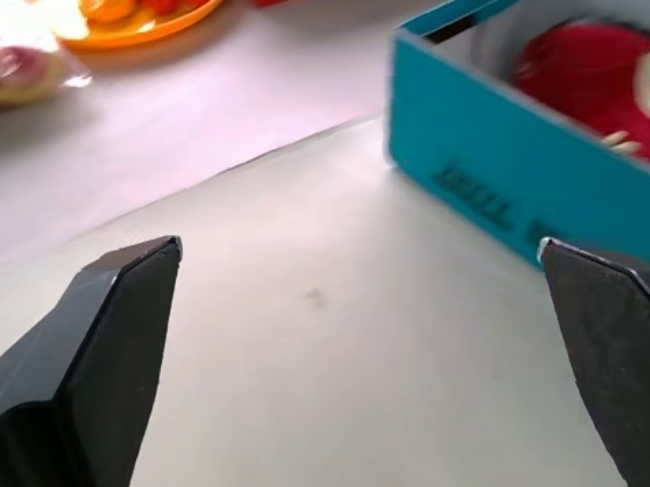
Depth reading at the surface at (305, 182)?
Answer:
about 0.320 m
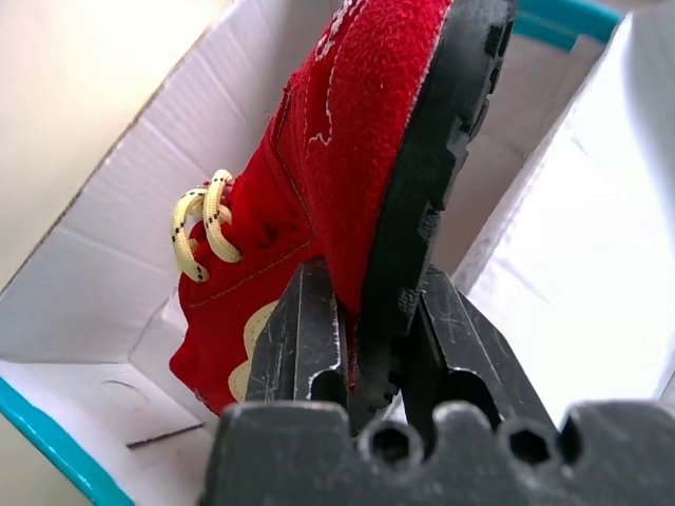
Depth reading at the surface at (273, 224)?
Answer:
about 0.111 m
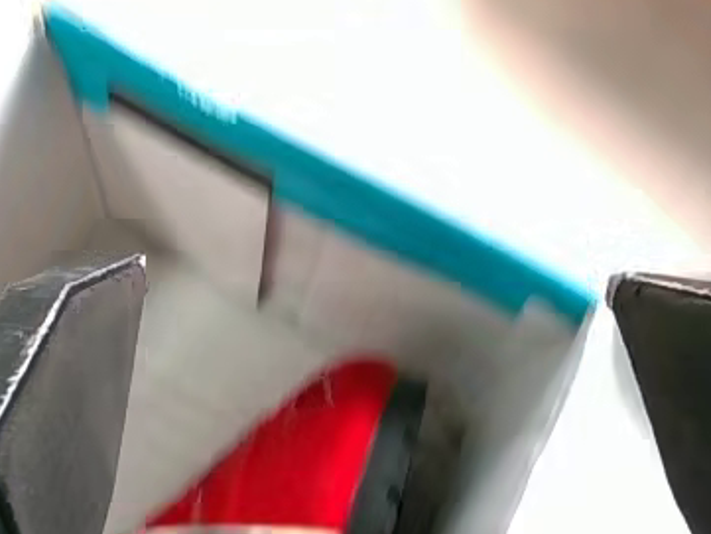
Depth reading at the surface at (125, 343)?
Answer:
about 0.090 m
